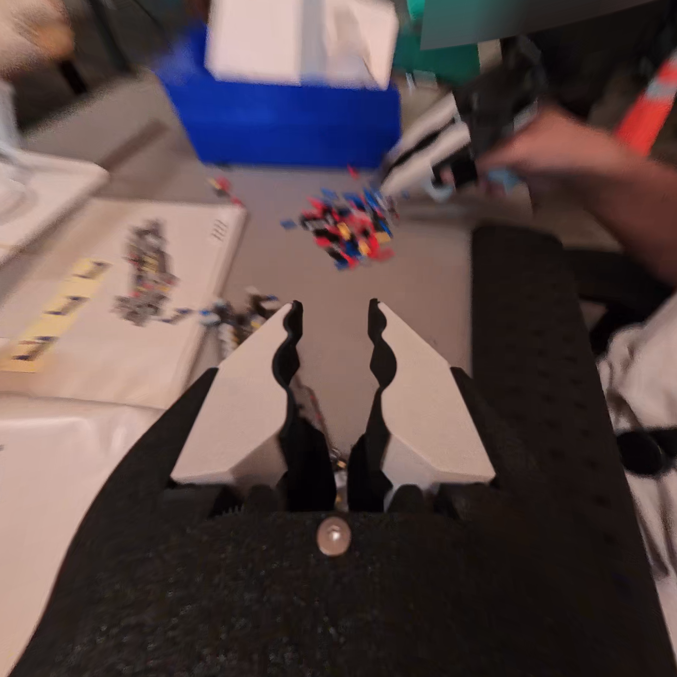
Q: Please tell me the depth of the spot at column 413, row 284 as seen from the camera.
A: 34.1 inches
B: 7.2 inches
C: 20.3 inches
D: 12.1 inches
A: D
Q: Please tell me the depth of the spot at column 619, row 305 as seen from the camera.
A: 7.2 inches
B: 13.2 inches
C: 4.0 inches
A: B
Q: Please tell me the depth of the spot at column 345, row 219 as seen from the camera.
A: 13.9 inches
B: 7.3 inches
A: A
Q: Please tell me the depth of the spot at column 151, row 129 as seen from the camera.
A: 2.7 inches
B: 18.1 inches
C: 5.1 inches
D: 9.6 inches
A: B
Q: Please tell me the depth of the spot at column 58, row 554 as seen from the camera.
A: 12.5 inches
B: 23.6 inches
C: 6.7 inches
D: 3.5 inches
A: C
